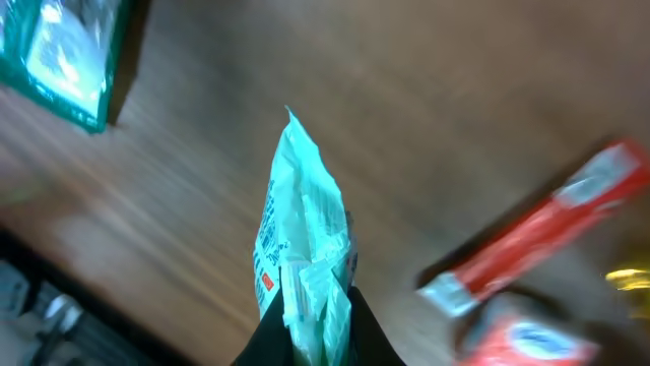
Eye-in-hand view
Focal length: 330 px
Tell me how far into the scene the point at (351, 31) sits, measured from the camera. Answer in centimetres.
19.4 centimetres
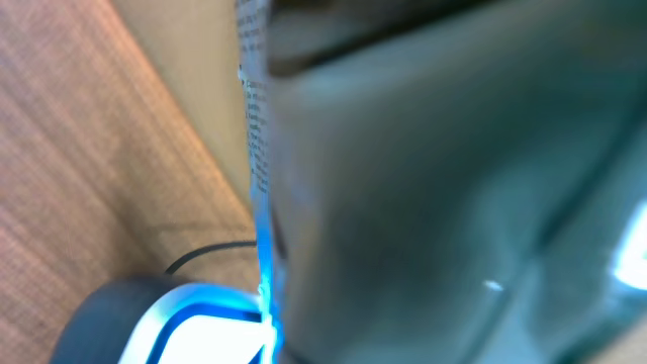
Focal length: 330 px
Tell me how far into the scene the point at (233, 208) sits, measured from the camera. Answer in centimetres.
29.8 centimetres
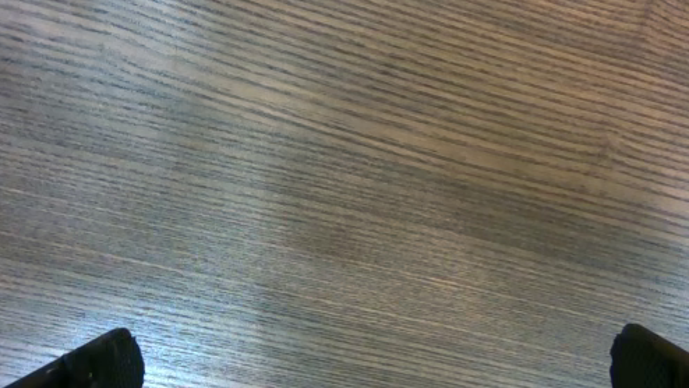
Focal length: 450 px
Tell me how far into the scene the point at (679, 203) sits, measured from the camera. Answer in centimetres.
14.4 centimetres
